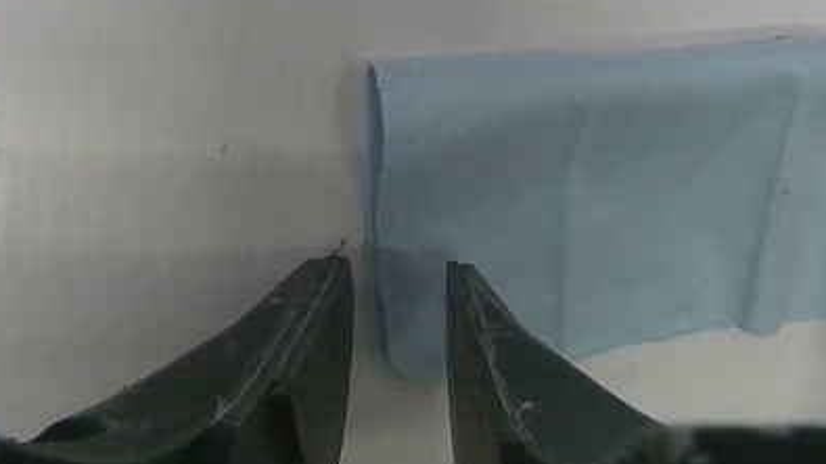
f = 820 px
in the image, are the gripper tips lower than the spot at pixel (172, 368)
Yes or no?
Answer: no
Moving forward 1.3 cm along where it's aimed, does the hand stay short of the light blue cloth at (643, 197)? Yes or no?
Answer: yes
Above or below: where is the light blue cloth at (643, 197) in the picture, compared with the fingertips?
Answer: above
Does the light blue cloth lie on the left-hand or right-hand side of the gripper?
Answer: right
